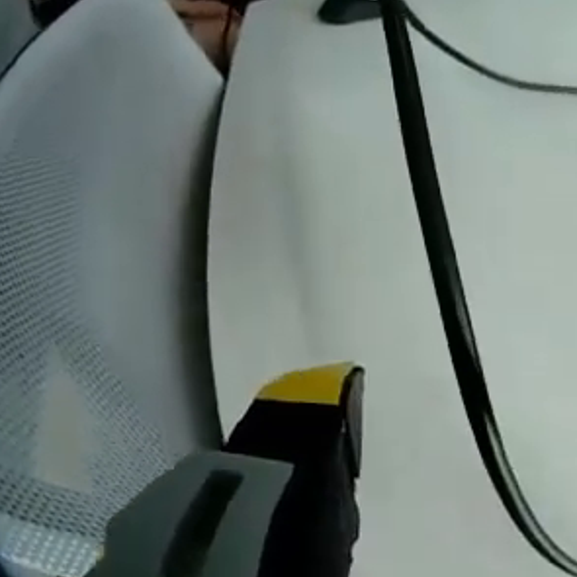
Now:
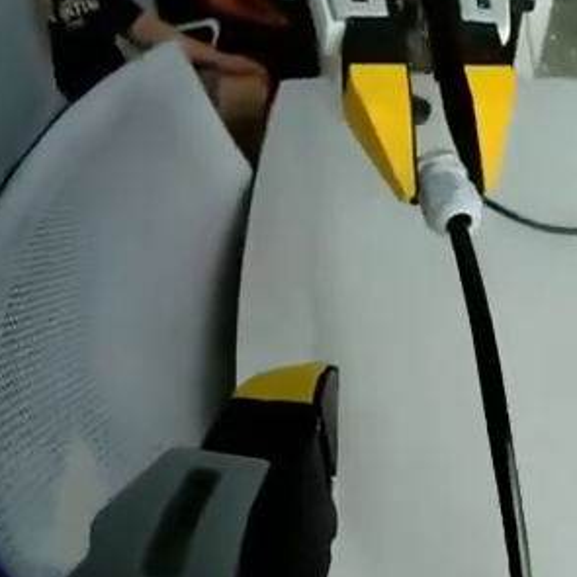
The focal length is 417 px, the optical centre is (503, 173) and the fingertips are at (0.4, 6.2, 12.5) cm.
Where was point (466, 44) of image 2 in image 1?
out of view
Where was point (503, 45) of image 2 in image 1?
out of view
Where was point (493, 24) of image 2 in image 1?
out of view
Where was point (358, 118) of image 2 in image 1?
out of view
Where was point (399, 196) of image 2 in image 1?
out of view
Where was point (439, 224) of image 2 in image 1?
out of view
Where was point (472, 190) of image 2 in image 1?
out of view
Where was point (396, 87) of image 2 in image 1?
out of view
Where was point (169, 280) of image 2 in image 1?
[141, 185]
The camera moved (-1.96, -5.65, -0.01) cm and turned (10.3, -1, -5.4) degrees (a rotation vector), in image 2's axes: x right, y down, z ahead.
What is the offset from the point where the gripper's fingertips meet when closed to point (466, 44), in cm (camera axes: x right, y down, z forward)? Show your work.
Same point in image 1: out of view, so can't triangulate
Depth ≈ 15.9 cm
Right of the camera ≈ -1.5 cm
Down from the camera ≈ -5.2 cm
Offset = (right, down, depth) - fingertips = (-1.5, -5.2, 15.9) - (0.4, 6.2, 12.5) = (-1.9, -11.4, 3.4) cm
Between the fingers? no
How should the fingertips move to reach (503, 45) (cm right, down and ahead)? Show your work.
Same point in image 1: out of view, so can't triangulate
Depth ≈ 16.6 cm
Right of the camera ≈ 0.0 cm
Down from the camera ≈ -5.3 cm
Offset = (right, down, depth) - fingertips = (0.0, -5.3, 16.6) - (0.4, 6.2, 12.5) = (-0.4, -11.5, 4.1) cm
Between the fingers? no
